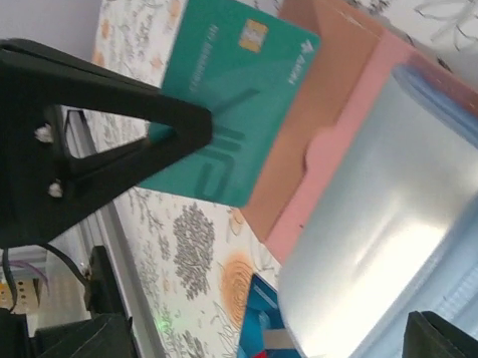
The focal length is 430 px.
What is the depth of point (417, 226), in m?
0.110
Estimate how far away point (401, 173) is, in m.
0.115
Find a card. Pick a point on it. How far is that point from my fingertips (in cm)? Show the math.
Where the fingertips would meet: pixel (271, 336), depth ≈ 9.5 cm
Card: pixel (241, 58), depth ≈ 17.2 cm
Forward = object depth - fingertip depth = 17.2 - 9.5 = 7.7 cm
Right of the fingertips ≈ -1.0 cm
Down from the fingertips ≈ -8.4 cm
Distance = √(forward² + right² + down²) = √(7.7² + (-1.0)² + (-8.4)²) = 11.4 cm
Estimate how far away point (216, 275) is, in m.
0.250
